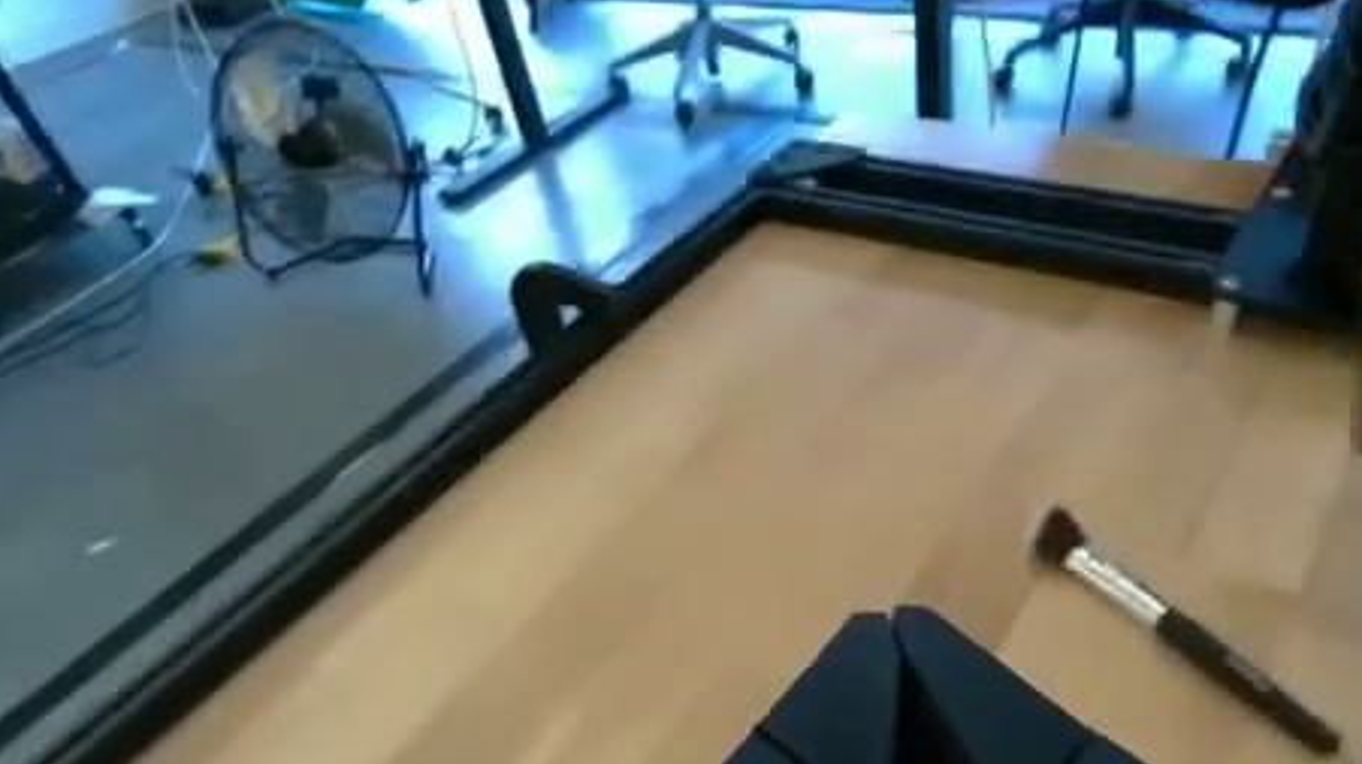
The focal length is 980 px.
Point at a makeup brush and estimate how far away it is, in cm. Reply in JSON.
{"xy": [1061, 548], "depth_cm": 42.2}
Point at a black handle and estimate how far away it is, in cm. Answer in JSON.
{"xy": [1182, 635], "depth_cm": 37.8}
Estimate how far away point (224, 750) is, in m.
0.41
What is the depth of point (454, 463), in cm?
51.6
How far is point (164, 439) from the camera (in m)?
2.24
